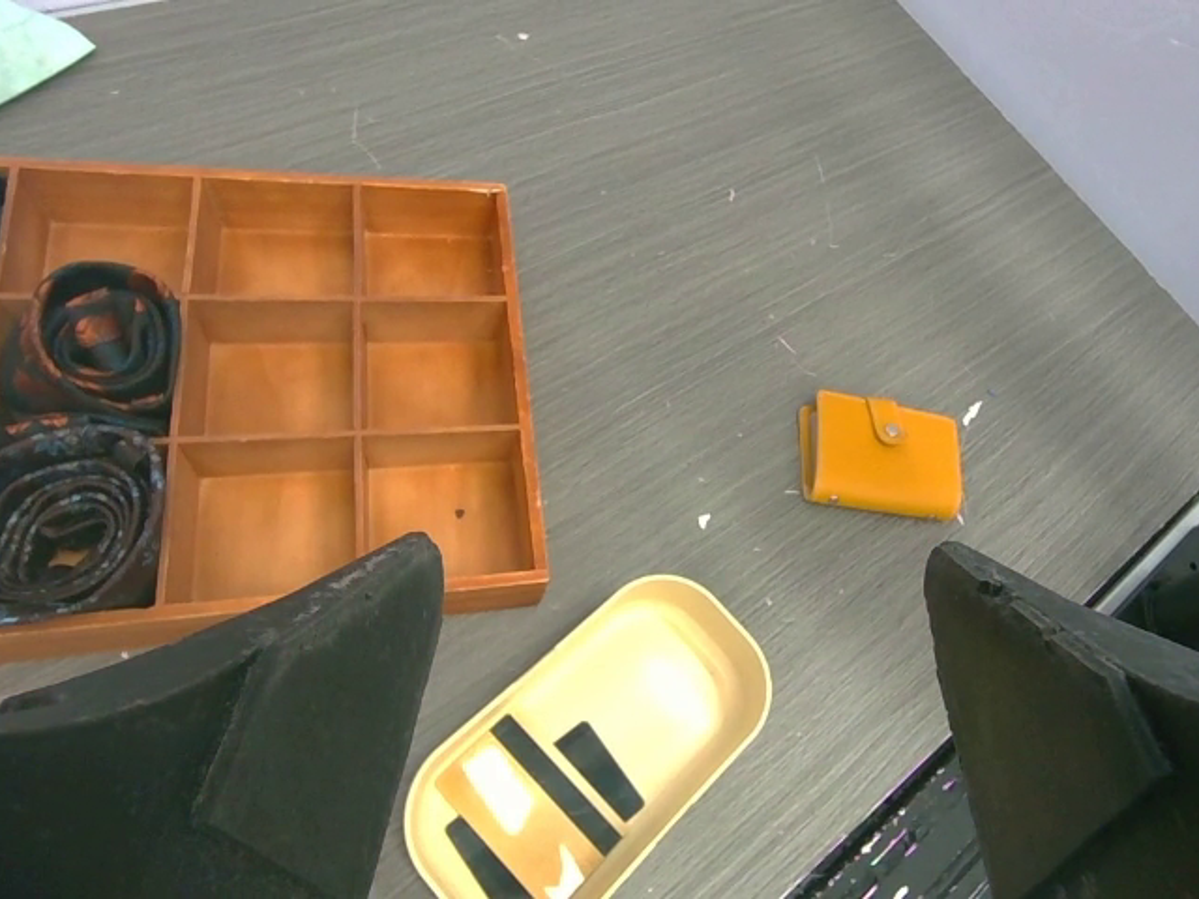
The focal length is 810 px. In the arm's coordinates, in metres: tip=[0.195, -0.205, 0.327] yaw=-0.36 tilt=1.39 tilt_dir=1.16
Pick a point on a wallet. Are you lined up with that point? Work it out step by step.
Wallet: at (879, 448)
Where the gripper would land if lowered straight down: (519, 773)
Offset right in the picture ≈ 0.213 m
Offset up in the picture ≈ 0.207 m
Picture right, in the arm's axes = (cos(yaw), sin(yaw)) = (cos(-0.36), sin(-0.36)) = (0.936, -0.352)
Picture up, in the arm's axes = (-sin(yaw), cos(yaw)) = (0.352, 0.936)
Move = offset right · picture right + offset up · picture up = 0.213 · (0.936, -0.352) + 0.207 · (0.352, 0.936) = (0.272, 0.119) m
New position = tip + move = (0.195, -0.205) + (0.272, 0.119) = (0.467, -0.086) m
Length of the move = √(0.272² + 0.119²) = 0.297 m
Lined up (within 0.02 m)? 0.297 ≥ 0.02, so no
